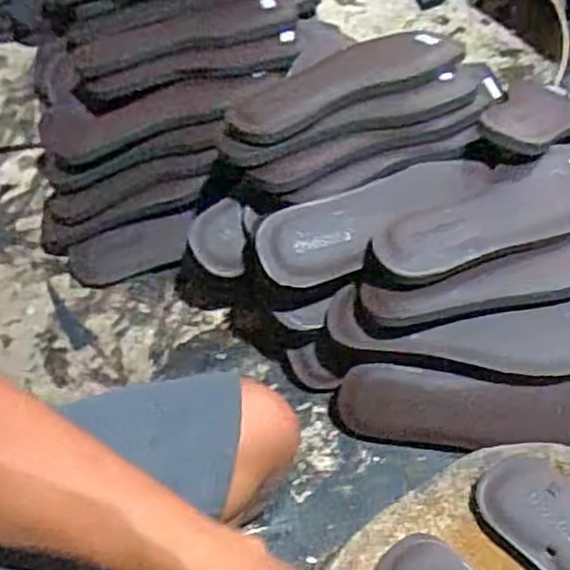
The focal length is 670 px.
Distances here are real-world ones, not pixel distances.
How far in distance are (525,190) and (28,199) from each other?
55.3 centimetres

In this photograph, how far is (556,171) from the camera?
604mm

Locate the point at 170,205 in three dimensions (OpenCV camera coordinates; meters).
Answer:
(-0.112, -0.074, 0.728)

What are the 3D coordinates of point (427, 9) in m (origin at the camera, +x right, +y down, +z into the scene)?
(0.197, -0.358, 0.959)

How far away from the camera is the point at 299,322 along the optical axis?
1.989ft

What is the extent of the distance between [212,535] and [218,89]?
485mm

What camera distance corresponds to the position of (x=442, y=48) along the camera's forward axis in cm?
67.8

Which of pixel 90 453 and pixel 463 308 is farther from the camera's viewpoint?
pixel 463 308

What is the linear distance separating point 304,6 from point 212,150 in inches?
9.70

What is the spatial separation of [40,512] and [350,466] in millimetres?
312

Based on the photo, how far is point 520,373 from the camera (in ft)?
1.801

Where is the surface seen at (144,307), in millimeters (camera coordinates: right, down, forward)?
(-142, 29, 728)

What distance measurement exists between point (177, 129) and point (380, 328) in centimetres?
29.9

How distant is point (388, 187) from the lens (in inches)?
24.10

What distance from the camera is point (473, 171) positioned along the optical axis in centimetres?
61.5

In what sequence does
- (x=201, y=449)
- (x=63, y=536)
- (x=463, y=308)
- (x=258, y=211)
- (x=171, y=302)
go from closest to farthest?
(x=63, y=536) < (x=201, y=449) < (x=463, y=308) < (x=258, y=211) < (x=171, y=302)

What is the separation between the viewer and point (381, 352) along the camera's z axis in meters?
0.589

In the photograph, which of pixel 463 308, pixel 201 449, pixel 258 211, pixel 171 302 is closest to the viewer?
pixel 201 449

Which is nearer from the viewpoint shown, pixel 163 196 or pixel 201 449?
pixel 201 449

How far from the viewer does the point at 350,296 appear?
59.0 cm

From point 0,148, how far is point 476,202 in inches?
23.21

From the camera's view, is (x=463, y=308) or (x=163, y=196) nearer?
(x=463, y=308)

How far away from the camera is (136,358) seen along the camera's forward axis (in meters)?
0.694
